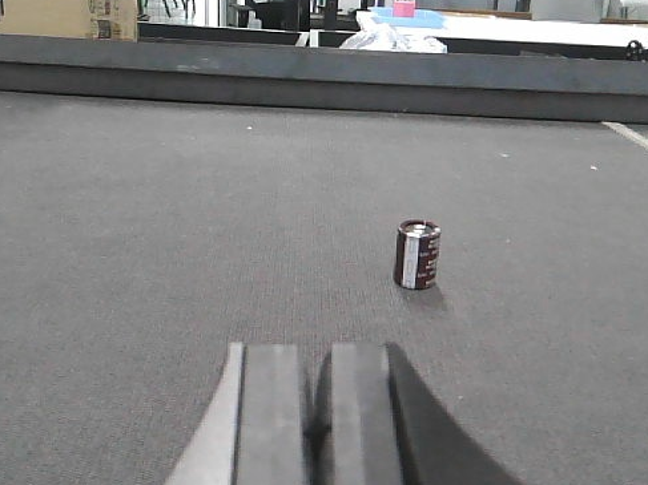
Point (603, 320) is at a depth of 45 cm.
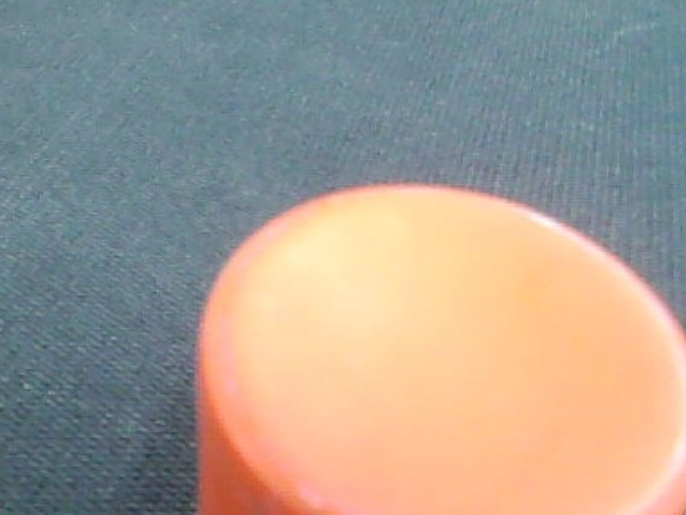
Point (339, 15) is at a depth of 26 cm.
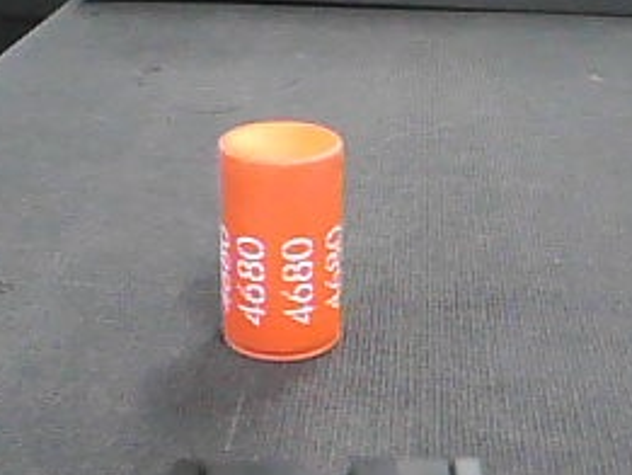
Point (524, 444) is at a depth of 40 cm.
